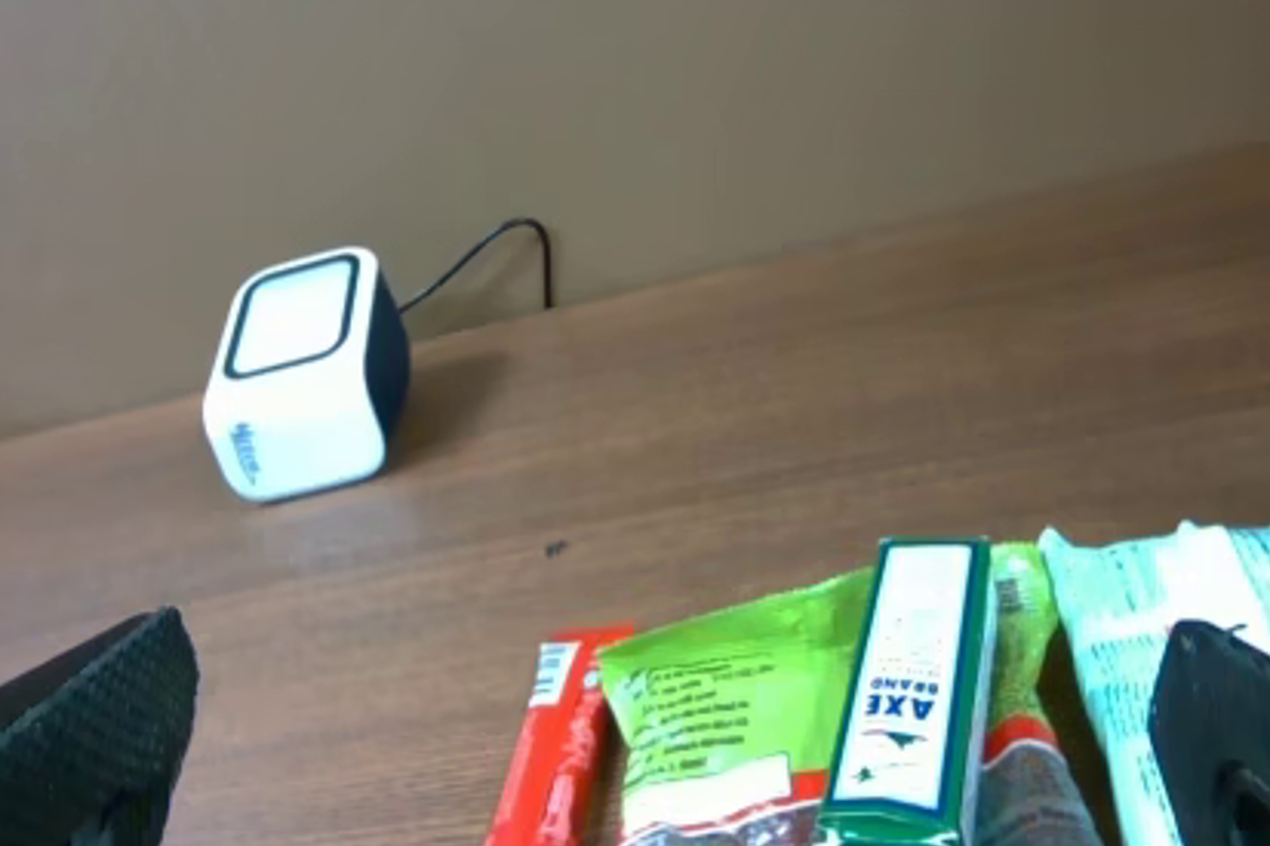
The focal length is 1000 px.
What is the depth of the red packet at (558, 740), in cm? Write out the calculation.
True size ≈ 2.8 cm
Edges: (521, 730), (600, 753)
Apparent size = √((600 − 521)² + (753 − 730)²) = 82 px
Distance = focal length × true size ÷ apparent size = 1000 × 2.8 ÷ 82 = 34.1 cm
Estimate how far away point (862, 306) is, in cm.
53.9
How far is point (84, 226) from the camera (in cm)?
63.5
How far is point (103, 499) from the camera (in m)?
0.573
